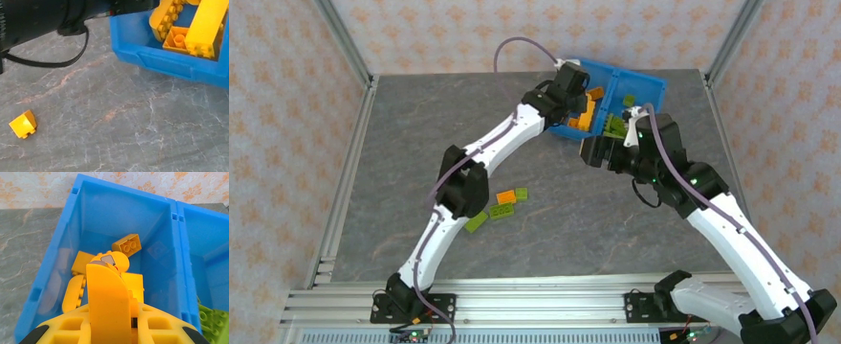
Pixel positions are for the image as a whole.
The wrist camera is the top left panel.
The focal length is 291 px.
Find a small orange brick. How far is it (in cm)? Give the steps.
Position in the image: (23, 124)
Edge pixels: (14, 132), (35, 118)
Apparent size = √((35 - 14)² + (132 - 118)²) = 25 px
Physical size ≈ 4.0 cm
Depth = focal length × physical size / apparent size = 291 × 4.0 / 25 = 46.6 cm
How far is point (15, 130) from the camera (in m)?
0.468
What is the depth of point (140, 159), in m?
0.374
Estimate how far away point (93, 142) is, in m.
0.417
